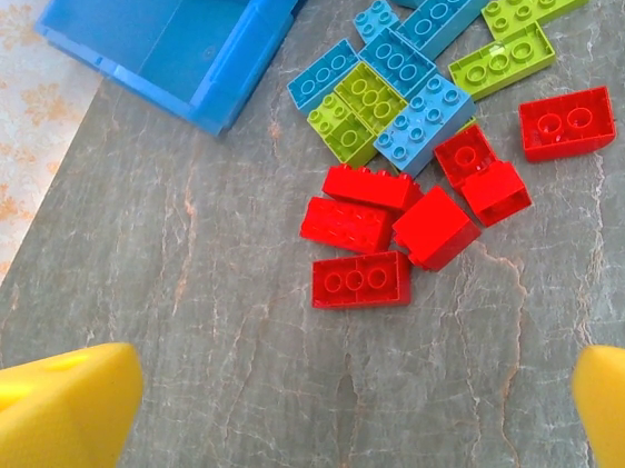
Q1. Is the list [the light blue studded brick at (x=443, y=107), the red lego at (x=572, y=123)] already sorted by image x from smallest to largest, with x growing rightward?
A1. Yes

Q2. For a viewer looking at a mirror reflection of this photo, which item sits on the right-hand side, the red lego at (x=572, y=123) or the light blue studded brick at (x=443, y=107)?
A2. The light blue studded brick

